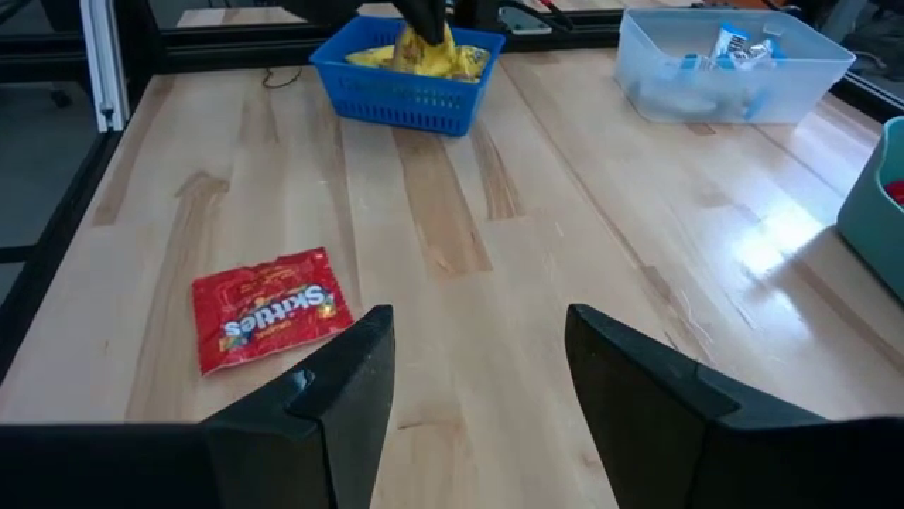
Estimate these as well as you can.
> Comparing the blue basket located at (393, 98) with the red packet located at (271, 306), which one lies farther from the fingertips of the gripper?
the blue basket
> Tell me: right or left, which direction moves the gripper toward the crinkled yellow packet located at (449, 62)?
left
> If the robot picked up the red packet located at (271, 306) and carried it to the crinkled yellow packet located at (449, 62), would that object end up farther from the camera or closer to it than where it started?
farther
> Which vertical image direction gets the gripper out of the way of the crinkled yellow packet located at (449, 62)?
down
